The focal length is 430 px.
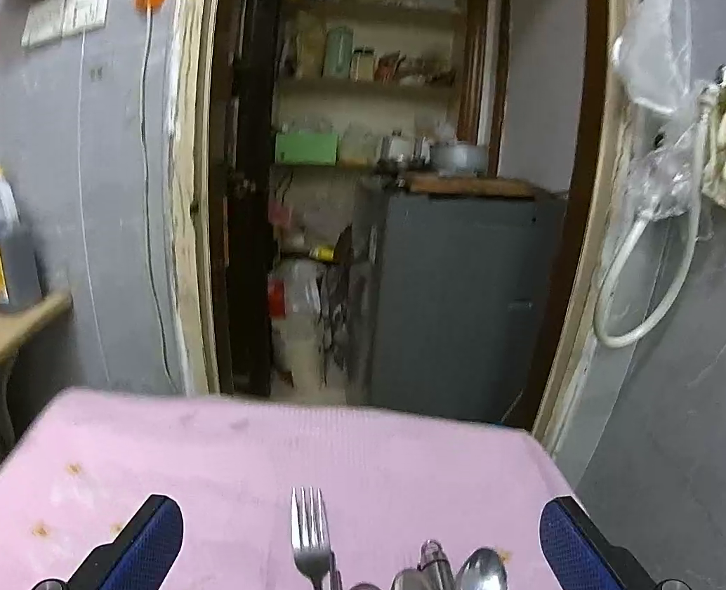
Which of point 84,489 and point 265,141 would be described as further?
point 265,141

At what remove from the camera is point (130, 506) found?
248 millimetres

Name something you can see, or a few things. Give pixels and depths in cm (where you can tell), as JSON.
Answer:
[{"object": "grey cabinet", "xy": [453, 293], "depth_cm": 107.0}, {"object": "fork", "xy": [313, 560], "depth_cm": 23.3}, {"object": "pink cloth", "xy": [228, 470], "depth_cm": 29.3}, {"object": "doorway", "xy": [391, 168]}]

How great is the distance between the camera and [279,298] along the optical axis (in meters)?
1.55

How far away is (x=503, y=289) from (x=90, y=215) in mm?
946

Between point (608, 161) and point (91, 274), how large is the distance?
0.90 m

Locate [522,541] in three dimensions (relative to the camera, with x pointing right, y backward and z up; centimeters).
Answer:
(11.6, -25.6, -17.0)

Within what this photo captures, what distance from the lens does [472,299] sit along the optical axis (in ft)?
3.55

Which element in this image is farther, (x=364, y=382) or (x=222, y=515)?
(x=364, y=382)

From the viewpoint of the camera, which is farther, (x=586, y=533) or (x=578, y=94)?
(x=578, y=94)

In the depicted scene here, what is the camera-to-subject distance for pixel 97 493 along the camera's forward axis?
25.0 centimetres

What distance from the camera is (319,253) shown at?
183.9 cm

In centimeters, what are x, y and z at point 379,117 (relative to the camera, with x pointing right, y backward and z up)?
(7.2, -182.7, 80.0)

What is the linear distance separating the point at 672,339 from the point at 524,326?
52.7 cm

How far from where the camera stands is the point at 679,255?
571mm

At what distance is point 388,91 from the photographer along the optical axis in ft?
5.87

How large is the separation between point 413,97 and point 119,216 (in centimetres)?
153.6

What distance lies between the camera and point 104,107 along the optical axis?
0.54 m
